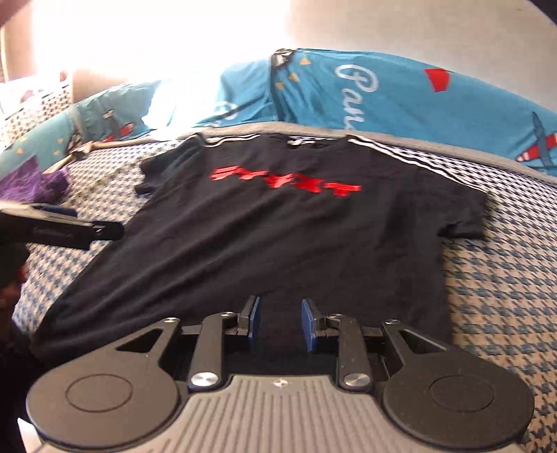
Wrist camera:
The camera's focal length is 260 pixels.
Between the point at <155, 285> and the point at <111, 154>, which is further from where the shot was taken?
The point at <111, 154>.

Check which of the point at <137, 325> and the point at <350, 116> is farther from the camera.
The point at <350, 116>.

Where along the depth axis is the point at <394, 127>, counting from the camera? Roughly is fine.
17 in.

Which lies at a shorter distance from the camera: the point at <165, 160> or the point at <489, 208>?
The point at <489, 208>.

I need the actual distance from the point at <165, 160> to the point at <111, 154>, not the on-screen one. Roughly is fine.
11 in.

